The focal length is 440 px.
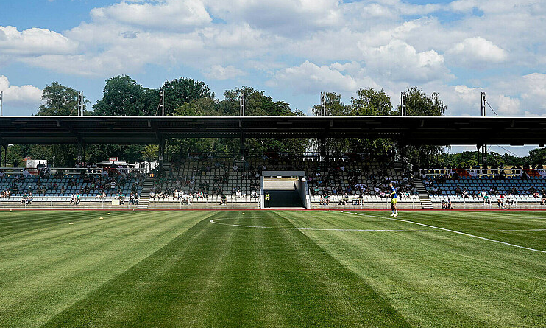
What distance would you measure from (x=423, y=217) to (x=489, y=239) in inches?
420

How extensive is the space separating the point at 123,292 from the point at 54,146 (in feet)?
268

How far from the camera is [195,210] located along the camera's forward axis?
34100 millimetres

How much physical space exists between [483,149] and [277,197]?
2448 centimetres

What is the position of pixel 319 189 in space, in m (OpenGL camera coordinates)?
(4.93, -2.73, -46.57)

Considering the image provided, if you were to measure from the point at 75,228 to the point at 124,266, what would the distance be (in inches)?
335

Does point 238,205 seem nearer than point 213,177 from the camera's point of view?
Yes

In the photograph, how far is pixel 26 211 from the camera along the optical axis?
32.2 meters

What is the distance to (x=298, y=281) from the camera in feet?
22.8

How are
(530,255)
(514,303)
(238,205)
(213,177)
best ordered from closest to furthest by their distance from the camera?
(514,303) → (530,255) → (238,205) → (213,177)

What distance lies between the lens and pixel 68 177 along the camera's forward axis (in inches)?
1971

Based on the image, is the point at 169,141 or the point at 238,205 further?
the point at 169,141

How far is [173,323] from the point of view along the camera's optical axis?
486cm

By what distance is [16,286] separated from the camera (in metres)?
6.58

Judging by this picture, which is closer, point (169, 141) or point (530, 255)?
point (530, 255)

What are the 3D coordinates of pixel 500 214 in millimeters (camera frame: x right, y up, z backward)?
(13879, -3057, -26773)

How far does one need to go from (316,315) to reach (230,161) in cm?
4895

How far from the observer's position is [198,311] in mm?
5323

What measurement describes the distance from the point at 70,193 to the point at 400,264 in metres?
44.5

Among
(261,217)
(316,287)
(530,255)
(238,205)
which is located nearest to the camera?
(316,287)

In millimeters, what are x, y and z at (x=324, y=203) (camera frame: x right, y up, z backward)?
(5017, -3838, -43268)

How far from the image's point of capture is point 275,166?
51.3m

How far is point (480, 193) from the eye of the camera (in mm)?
45635
